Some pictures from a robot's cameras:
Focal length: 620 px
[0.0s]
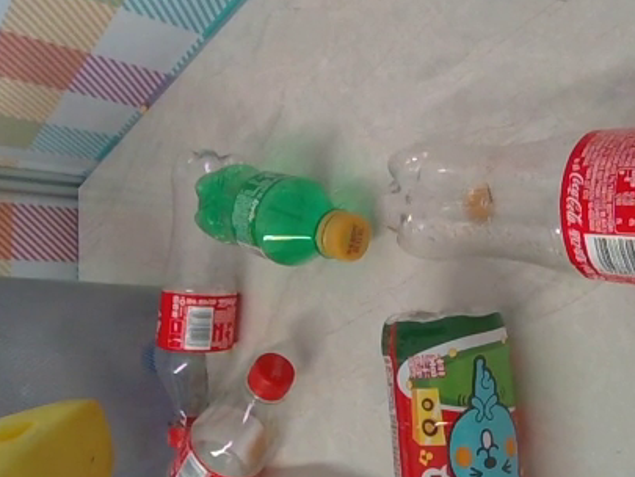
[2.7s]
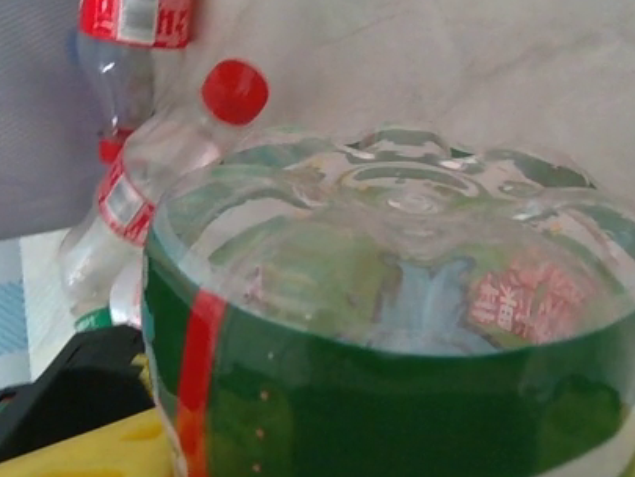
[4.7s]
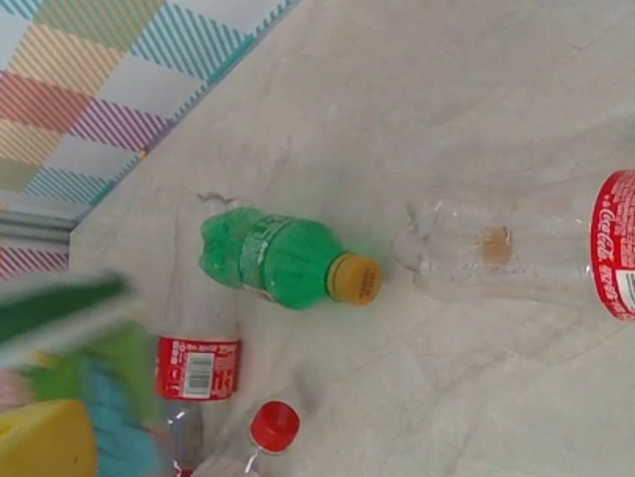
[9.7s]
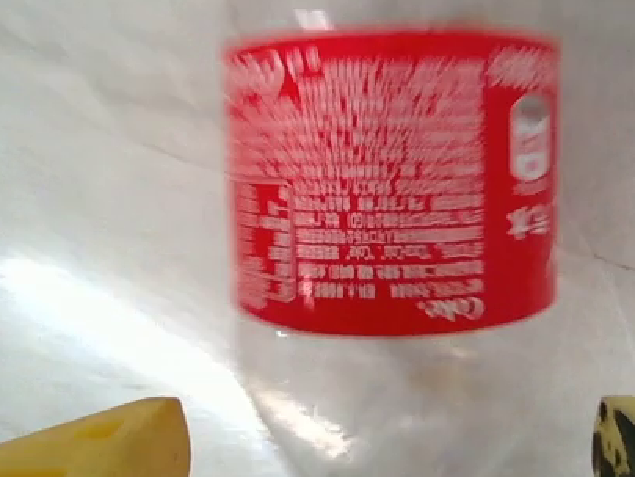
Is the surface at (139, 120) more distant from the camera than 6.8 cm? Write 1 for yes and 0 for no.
1
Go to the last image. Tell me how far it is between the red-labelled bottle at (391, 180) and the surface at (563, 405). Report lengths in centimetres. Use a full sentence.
A straight line from the red-labelled bottle at (391, 180) to the surface at (563, 405) would be 9.3 cm long.
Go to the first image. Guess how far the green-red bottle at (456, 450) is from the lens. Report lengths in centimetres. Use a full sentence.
The z-distance from the camera to the green-red bottle at (456, 450) is 27.4 cm.
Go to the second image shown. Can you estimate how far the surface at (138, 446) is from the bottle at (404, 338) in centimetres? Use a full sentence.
The straight-line distance between the bottle at (404, 338) and the surface at (138, 446) is 4.1 cm.
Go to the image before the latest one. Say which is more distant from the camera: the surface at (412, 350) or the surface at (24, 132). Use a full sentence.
Between the surface at (412, 350) and the surface at (24, 132), the more distant from the lens is the surface at (24, 132).
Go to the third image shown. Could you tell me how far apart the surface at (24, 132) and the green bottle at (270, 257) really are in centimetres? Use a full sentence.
distance from the surface at (24, 132) to the green bottle at (270, 257) is roughly 47.4 cm
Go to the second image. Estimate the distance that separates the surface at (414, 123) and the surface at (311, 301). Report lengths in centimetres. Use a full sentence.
The vector from the surface at (414, 123) to the surface at (311, 301) has a length of 20.7 cm.
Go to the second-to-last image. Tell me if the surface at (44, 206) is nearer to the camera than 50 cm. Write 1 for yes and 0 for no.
0
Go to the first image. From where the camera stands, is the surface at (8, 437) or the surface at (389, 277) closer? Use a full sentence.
For the surface at (8, 437) versus the surface at (389, 277), closer to the camera is the surface at (8, 437).
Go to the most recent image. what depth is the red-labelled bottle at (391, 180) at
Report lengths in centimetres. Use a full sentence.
The red-labelled bottle at (391, 180) is at a depth of 8.8 cm.
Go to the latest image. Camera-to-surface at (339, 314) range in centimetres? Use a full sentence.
Looking through the camera, the surface at (339, 314) is about 9.4 cm away.
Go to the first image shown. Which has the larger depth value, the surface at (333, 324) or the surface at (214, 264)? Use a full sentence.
Between the surface at (333, 324) and the surface at (214, 264), the more distant from the lens is the surface at (214, 264).
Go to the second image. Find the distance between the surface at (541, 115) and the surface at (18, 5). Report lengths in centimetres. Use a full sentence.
distance from the surface at (541, 115) to the surface at (18, 5) is roughly 35.0 cm
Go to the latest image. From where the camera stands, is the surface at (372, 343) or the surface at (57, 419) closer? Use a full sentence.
Depth-wise, of the surface at (372, 343) and the surface at (57, 419), the nearer is the surface at (372, 343).
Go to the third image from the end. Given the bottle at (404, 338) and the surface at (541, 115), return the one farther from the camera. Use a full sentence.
Checking the bottle at (404, 338) against the surface at (541, 115), the farther from the camera turns out to be the surface at (541, 115).
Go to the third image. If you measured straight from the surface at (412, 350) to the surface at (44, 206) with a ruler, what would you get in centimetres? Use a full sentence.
From the surface at (412, 350) to the surface at (44, 206) it is 71.2 cm.
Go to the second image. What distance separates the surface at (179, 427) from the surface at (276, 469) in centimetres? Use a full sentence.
The Euclidean distance from the surface at (179, 427) to the surface at (276, 469) measures 1.2 cm.
